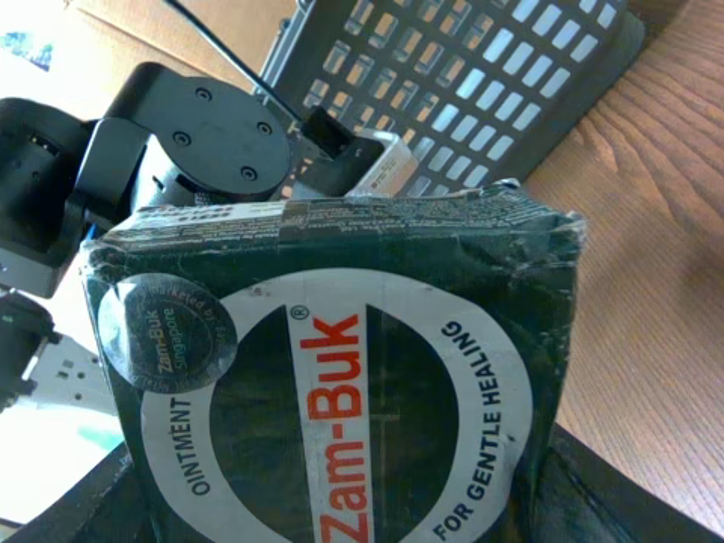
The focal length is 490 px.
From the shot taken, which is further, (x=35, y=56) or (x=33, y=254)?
(x=35, y=56)

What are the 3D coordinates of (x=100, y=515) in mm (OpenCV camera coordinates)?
(-33, 30, 58)

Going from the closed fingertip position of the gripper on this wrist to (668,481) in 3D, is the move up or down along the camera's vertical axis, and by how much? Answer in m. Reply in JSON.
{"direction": "down", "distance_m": 0.084}

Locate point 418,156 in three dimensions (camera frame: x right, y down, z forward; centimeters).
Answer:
(5.4, -11.2, 47.9)

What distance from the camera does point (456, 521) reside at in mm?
75

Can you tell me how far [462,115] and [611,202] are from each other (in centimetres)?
14.7

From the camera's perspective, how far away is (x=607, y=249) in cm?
38.9

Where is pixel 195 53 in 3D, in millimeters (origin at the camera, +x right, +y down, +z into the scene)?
(-302, -395, 860)

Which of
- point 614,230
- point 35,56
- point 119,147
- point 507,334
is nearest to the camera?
point 507,334

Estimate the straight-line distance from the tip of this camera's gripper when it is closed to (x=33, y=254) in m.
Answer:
0.181

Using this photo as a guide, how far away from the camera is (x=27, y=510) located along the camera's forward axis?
1.419 metres

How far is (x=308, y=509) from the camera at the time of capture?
2.81 inches

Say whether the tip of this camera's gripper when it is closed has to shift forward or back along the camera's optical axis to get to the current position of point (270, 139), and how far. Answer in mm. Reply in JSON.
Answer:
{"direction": "forward", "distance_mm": 115}

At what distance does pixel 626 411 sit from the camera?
32.4 cm

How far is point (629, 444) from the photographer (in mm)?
315

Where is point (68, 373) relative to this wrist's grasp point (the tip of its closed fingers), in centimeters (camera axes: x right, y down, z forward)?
(-25.0, 5.5, 31.5)

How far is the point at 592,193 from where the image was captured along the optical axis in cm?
42.7

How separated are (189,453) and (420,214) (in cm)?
4.5

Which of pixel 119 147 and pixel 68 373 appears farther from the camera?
pixel 68 373

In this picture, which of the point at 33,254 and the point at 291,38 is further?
the point at 291,38

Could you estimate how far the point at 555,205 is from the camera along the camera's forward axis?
1.517ft

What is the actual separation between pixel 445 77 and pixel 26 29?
811 mm

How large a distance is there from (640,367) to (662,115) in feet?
0.655

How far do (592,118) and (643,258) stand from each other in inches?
6.72

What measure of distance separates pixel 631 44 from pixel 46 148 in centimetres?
46.0

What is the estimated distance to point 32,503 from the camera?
1416mm

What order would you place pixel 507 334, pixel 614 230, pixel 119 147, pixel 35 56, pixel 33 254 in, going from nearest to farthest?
1. pixel 507 334
2. pixel 119 147
3. pixel 33 254
4. pixel 614 230
5. pixel 35 56
